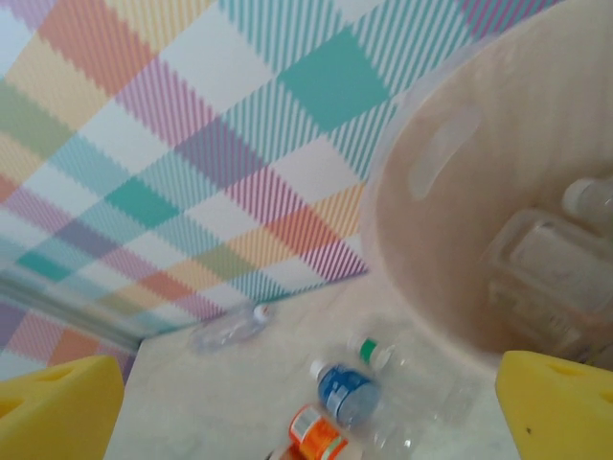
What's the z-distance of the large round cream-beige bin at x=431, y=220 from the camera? 12 inches.
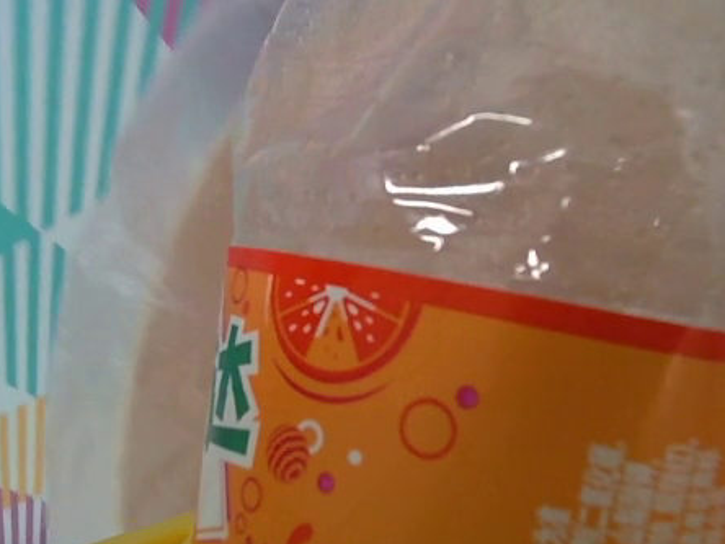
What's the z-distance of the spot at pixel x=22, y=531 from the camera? 18 inches.
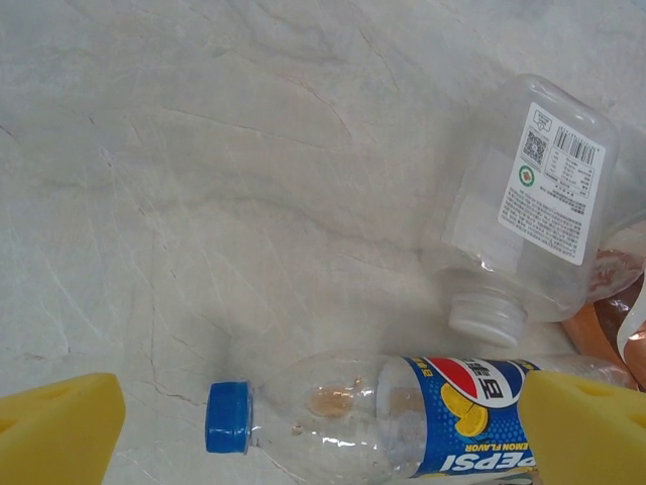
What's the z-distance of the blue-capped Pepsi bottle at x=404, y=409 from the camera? 7 inches.
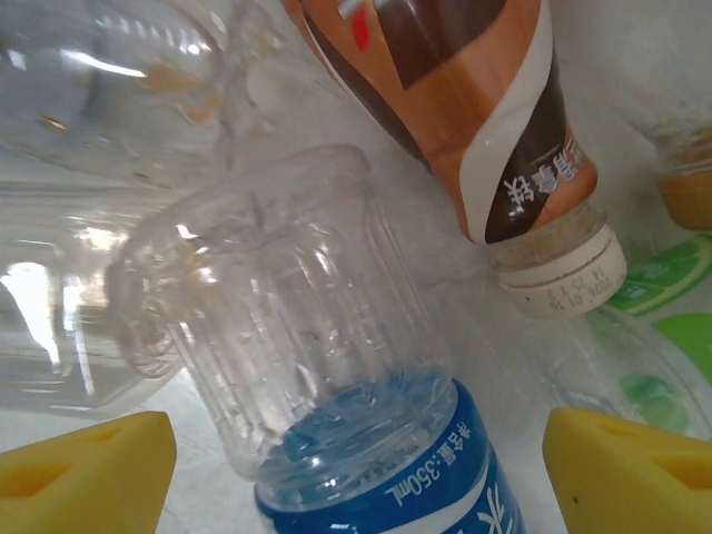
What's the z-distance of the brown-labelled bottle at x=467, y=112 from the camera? 4 inches.
